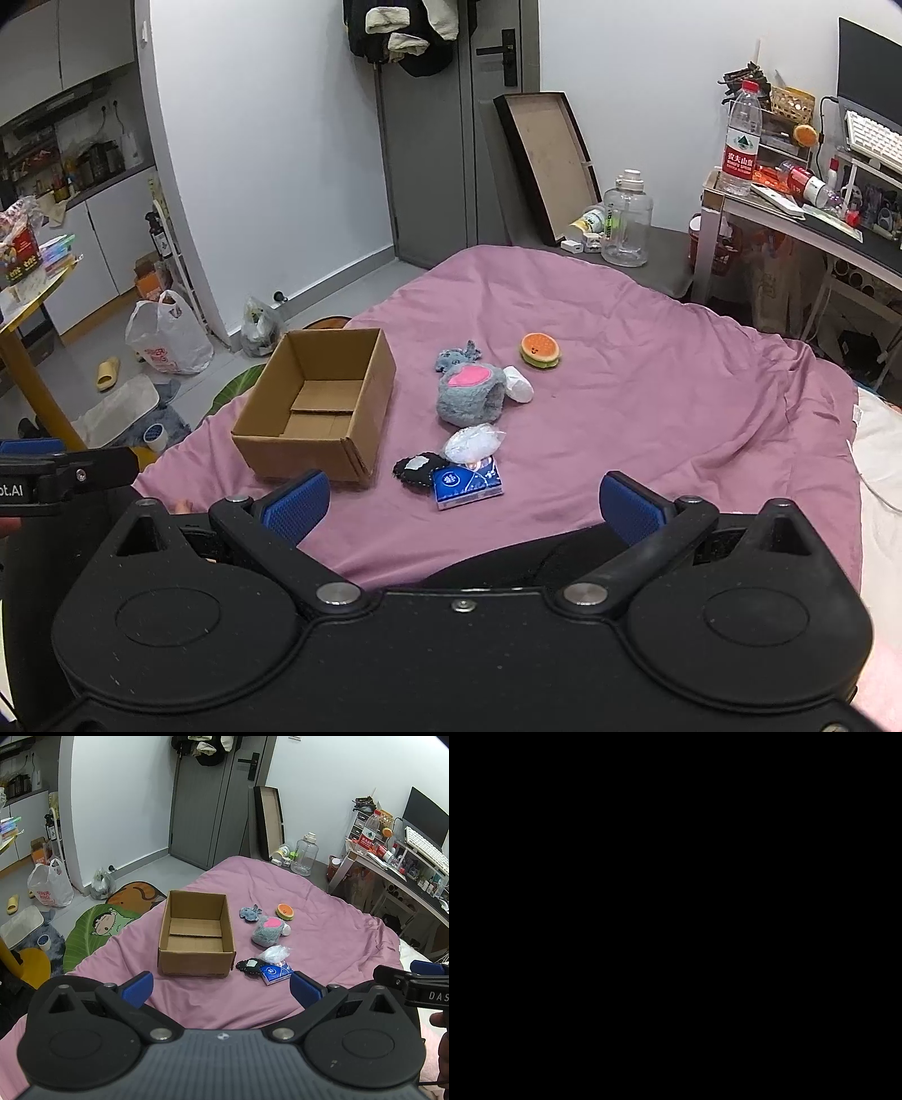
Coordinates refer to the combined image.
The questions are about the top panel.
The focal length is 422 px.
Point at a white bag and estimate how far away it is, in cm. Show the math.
Location: (472, 443)
Endpoints: (446, 458), (500, 430)
Size in the image = sqrt((500 - 446)^2 + (458 - 430)^2) = 61 px
True size: about 7.0 cm
Depth = focal length * true size / size in the image = 422 * 7.0 / 61 = 48.4 cm
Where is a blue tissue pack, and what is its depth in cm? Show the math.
Location: (466, 482)
Endpoints: (433, 491), (499, 474)
Size in the image = sqrt((499 - 433)^2 + (491 - 474)^2) = 68 px
True size: about 7.5 cm
Depth = focal length * true size / size in the image = 422 * 7.5 / 68 = 46.5 cm
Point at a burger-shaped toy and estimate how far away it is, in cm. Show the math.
Location: (540, 349)
Endpoints: (519, 351), (560, 351)
Size in the image = 560 - 519 = 41 px
True size: about 6.3 cm
Depth = focal length * true size / size in the image = 422 * 6.3 / 41 = 64.8 cm
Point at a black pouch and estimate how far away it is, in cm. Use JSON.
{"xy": [417, 470], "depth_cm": 47.4}
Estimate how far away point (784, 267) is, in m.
0.807
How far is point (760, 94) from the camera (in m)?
0.654
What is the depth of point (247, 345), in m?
1.449
